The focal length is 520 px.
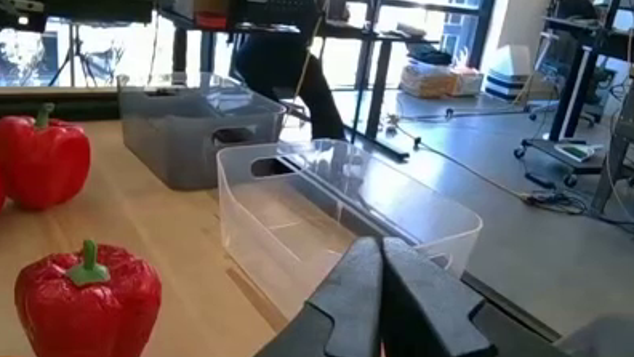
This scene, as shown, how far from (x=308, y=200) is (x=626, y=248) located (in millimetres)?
2704

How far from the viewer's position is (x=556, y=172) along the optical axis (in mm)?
3582

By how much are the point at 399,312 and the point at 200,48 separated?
3176 millimetres

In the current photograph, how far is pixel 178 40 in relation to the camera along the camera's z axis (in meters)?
2.597

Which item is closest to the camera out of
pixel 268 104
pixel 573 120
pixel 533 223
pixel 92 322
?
pixel 92 322

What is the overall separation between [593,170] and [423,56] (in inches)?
90.44

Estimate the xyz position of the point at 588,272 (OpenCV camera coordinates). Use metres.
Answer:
(1.254, 0.436, 2.343)

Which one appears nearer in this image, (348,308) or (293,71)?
(348,308)

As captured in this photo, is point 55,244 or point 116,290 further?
point 55,244

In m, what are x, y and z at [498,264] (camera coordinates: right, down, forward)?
(0.816, 0.387, 2.297)

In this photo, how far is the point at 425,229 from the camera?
16.48 inches

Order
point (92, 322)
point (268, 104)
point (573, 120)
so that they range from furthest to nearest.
point (573, 120)
point (268, 104)
point (92, 322)

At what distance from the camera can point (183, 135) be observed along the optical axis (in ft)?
1.693

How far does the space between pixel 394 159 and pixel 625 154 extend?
4.566 ft

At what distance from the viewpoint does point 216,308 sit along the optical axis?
1.247ft

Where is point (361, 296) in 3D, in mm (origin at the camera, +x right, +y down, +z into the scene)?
(6, 17, 76)

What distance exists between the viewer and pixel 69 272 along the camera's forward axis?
28.0cm

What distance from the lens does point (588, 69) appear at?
12.856 feet

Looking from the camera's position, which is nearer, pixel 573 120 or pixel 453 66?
pixel 573 120

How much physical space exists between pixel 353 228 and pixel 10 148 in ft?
1.009

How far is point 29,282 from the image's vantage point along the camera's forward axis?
27.2cm

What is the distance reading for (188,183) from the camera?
545 millimetres

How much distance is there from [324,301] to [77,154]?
45.2 centimetres
